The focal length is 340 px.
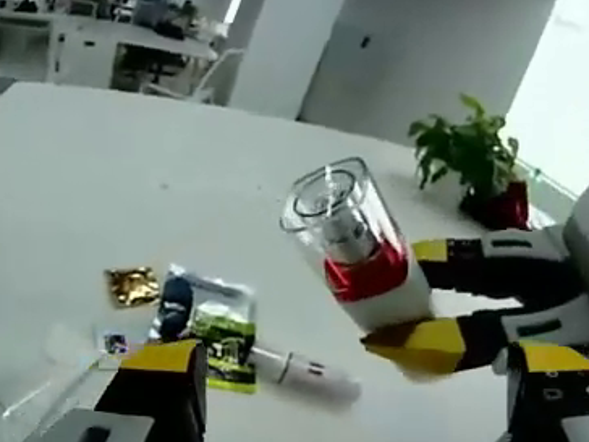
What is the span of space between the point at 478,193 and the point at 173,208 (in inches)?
36.45

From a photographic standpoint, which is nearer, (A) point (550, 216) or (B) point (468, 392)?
(B) point (468, 392)

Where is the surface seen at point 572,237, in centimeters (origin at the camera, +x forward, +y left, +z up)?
(15.2, -15.9, -1.3)

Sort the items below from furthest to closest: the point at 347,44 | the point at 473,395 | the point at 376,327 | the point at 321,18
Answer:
the point at 347,44, the point at 321,18, the point at 473,395, the point at 376,327

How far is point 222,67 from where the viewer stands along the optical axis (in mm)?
1846

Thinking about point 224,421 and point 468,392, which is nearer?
point 224,421

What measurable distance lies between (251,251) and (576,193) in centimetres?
233.1

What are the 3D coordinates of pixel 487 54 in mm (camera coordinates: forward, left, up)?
(2179, -1502, 1329)

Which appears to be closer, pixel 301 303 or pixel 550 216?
pixel 301 303

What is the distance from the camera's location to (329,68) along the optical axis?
367.1 centimetres

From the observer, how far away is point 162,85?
293.6cm

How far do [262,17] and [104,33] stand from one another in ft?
4.253

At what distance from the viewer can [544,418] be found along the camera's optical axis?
0.056 meters

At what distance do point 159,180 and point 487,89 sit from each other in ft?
8.365

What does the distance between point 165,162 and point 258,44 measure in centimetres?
234.5

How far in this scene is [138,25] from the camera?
9.254 feet

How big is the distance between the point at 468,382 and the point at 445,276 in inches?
12.55

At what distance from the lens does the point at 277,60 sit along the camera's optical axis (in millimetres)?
2759

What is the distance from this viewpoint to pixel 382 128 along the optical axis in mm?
3085

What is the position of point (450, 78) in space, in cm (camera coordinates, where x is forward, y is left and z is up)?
(247.7, -127.9, 119.3)

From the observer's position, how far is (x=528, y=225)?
0.909 metres

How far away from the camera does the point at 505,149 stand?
36.61 inches

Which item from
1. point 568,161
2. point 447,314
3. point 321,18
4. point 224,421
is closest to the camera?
point 224,421
